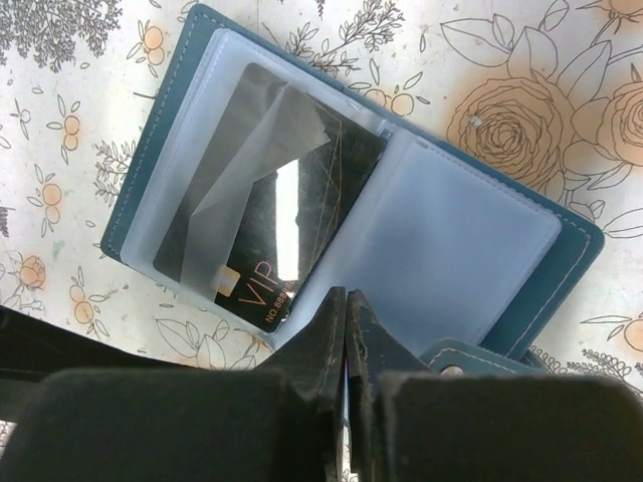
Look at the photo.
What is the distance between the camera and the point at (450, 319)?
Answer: It's roughly 5.3in from the lens.
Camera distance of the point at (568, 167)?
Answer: Maybe 5.3in.
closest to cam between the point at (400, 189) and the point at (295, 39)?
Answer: It looks like the point at (400, 189) is nearer.
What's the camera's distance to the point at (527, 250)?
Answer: It's roughly 4.8in from the lens.
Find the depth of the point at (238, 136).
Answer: The point at (238, 136) sits about 6.1in away.
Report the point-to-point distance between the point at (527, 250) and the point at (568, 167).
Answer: The distance is about 1.4in.
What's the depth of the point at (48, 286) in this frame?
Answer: Roughly 9.1in.
